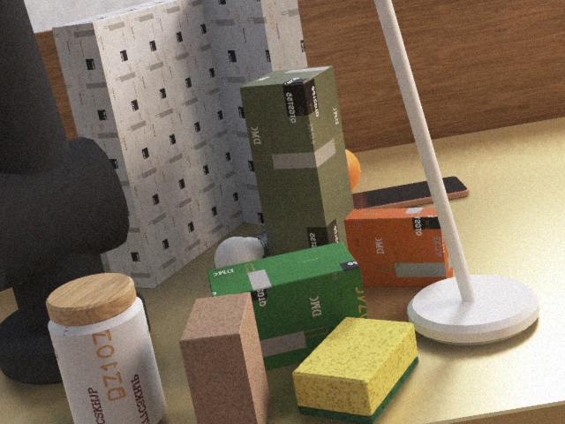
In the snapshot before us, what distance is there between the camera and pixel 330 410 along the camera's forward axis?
0.643 m

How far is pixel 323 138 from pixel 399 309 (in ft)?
0.642

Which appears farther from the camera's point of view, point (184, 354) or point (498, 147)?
point (498, 147)

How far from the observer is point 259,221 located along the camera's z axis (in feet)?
3.576

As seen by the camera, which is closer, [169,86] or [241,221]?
[169,86]

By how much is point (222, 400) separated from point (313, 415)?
0.077 metres

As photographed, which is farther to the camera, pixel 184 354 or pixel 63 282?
pixel 63 282

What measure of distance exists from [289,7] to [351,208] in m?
0.235

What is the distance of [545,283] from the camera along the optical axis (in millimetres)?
802

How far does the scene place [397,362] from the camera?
66.5 cm

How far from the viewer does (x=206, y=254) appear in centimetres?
102.4

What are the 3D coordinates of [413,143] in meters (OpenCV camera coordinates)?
(0.199, -0.104, 1.340)

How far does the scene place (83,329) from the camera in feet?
2.065

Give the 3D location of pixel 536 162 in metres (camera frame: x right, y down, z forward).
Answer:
(0.329, -0.064, 1.147)

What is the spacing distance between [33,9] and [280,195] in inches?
128.02

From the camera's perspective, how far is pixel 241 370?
60.5 centimetres

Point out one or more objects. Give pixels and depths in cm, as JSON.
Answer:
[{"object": "sponge", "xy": [356, 370], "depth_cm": 63.5}, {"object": "box", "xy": [154, 129], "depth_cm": 95.0}]

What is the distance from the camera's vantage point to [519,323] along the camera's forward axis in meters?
0.712
